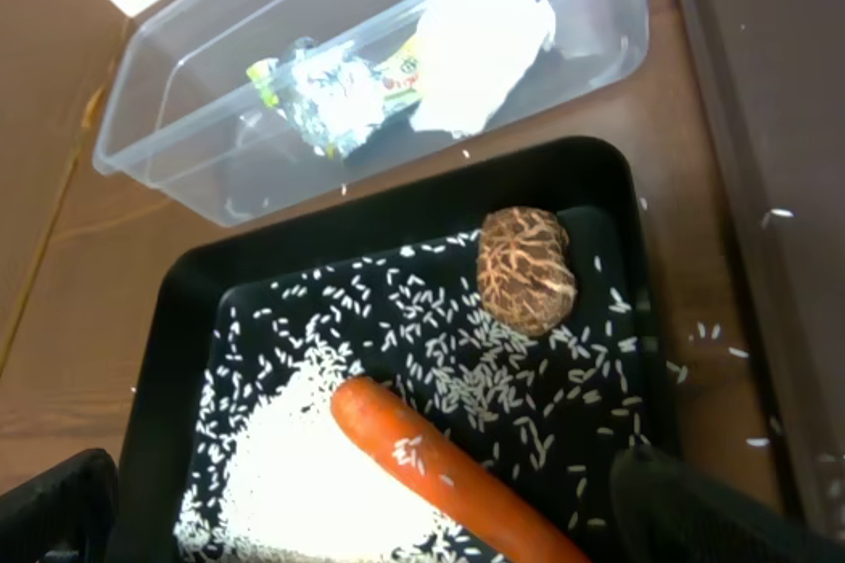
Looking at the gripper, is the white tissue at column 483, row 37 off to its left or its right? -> right
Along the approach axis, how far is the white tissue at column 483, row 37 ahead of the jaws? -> 19.2 centimeters
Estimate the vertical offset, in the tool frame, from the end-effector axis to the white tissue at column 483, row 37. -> 7.1 centimeters up
